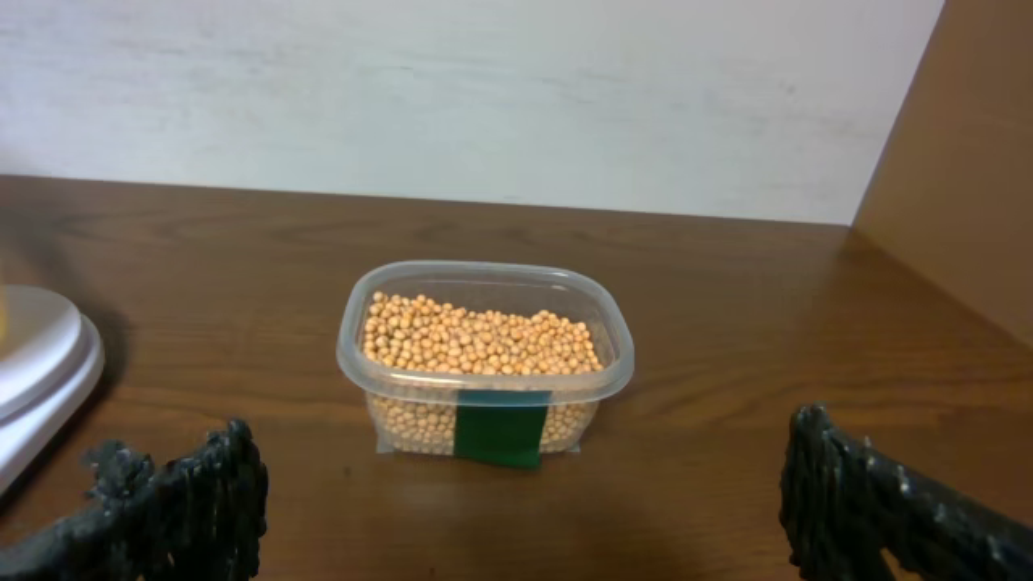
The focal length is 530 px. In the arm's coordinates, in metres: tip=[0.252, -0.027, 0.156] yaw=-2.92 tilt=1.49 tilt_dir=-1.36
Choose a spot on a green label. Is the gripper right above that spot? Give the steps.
Green label: pixel (501, 417)
Where the gripper would land: below the image
Error right in the image ≈ 0.004 m
Error up in the image ≈ 0.136 m
Image right, in the arm's axes = (cos(yaw), sin(yaw)) = (cos(-2.92), sin(-2.92)) = (-0.976, -0.220)
Image up, in the arm's axes = (-sin(yaw), cos(yaw)) = (0.220, -0.976)
Move = error right × image right + error up × image up = 0.004 × (-0.976, -0.220) + 0.136 × (0.220, -0.976) = (0.026, -0.134) m
New position = tip + move = (0.252, -0.027) + (0.026, -0.134) = (0.278, -0.161) m
Distance to move = √(0.026² + (-0.134)²) = 0.136 m
Lined up (within 0.02 m)? 0.136 ≥ 0.02, so no
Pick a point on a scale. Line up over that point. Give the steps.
Scale: pixel (52, 347)
Where the gripper would land: below the image
Error right in the image ≈ -0.248 m
Error up in the image ≈ 0.170 m
Image right, in the arm's axes = (cos(yaw), sin(yaw)) = (cos(-2.92), sin(-2.92)) = (-0.976, -0.220)
Image up, in the arm's axes = (-sin(yaw), cos(yaw)) = (0.220, -0.976)
Move = error right × image right + error up × image up = -0.248 × (-0.976, -0.220) + 0.170 × (0.220, -0.976) = (0.279, -0.111) m
New position = tip + move = (0.252, -0.027) + (0.279, -0.111) = (0.531, -0.138) m
Distance to move = √(0.279² + (-0.111)²) = 0.300 m
Lined up to begin with (within 0.02 m)? 0.300 ≥ 0.02, so no
